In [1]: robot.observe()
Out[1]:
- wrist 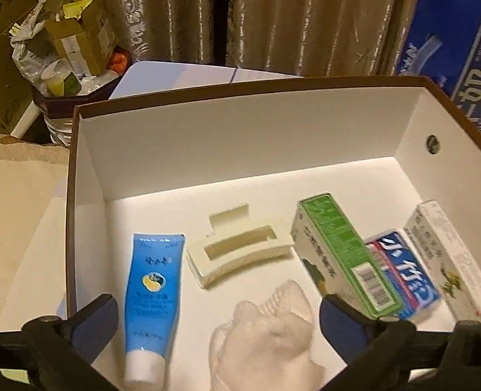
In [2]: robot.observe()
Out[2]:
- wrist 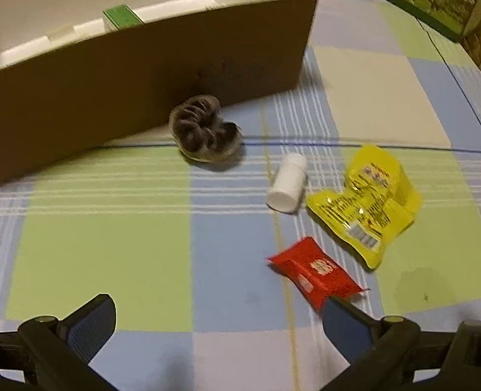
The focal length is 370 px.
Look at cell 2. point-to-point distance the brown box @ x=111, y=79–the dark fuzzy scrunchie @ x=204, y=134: 9 cm
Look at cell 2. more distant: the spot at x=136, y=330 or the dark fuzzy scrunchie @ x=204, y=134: the dark fuzzy scrunchie @ x=204, y=134
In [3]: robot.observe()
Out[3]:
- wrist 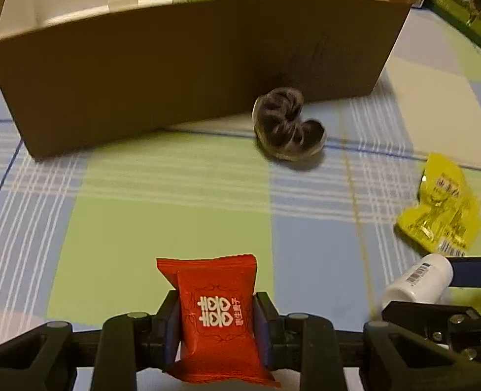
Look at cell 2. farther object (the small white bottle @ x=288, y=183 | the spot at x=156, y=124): the spot at x=156, y=124
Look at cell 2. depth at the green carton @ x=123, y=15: 36 cm
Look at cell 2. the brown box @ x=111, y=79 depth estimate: 28 cm
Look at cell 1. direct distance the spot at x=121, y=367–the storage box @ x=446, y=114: 37 cm
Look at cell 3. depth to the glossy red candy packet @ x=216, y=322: 13 cm
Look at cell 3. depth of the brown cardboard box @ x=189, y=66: 26 cm
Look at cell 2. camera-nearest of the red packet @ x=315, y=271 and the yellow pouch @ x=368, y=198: the red packet
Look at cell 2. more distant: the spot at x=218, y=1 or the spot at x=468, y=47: the spot at x=468, y=47
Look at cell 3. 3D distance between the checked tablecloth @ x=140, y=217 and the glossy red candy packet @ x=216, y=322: 14 cm
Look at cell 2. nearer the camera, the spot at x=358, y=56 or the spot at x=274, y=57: the spot at x=274, y=57
